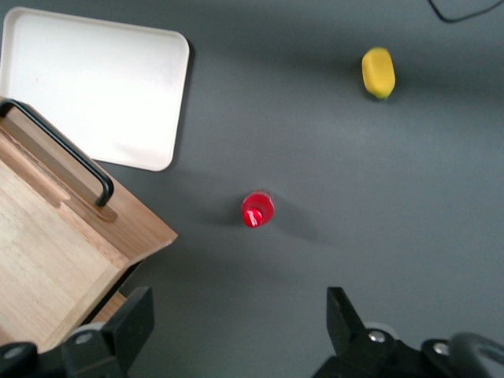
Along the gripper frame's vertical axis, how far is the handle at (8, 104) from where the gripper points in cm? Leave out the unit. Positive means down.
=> -12.5
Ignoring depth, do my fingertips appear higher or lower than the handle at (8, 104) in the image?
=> lower
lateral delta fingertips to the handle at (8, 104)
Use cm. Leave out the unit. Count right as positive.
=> -27.5
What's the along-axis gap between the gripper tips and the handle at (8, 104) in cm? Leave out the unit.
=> 20.6
